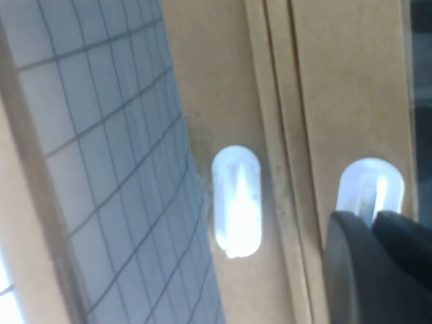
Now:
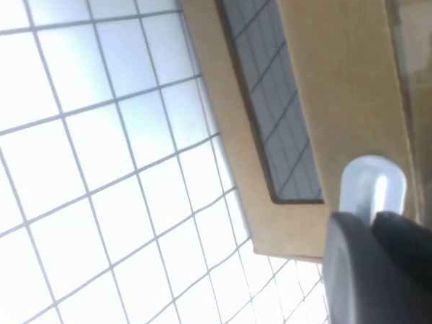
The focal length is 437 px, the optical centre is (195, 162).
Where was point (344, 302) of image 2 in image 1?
on the gripper
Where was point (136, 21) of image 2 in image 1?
out of view
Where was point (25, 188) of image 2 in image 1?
out of view
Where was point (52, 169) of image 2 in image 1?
out of view
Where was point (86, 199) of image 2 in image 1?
out of view
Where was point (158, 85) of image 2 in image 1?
out of view
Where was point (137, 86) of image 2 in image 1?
out of view
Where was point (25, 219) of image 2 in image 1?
out of view
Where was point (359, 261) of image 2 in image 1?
on the gripper
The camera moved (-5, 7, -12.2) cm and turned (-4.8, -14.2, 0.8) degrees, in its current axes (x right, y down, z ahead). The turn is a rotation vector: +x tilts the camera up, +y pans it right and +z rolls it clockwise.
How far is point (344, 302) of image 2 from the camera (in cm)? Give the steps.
Match in image 1: it moves with the camera, so can't triangulate
Depth ≈ 10.4 cm
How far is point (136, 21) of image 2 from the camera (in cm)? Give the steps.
Match in image 1: out of view, so can't triangulate
Depth ≈ 30.5 cm
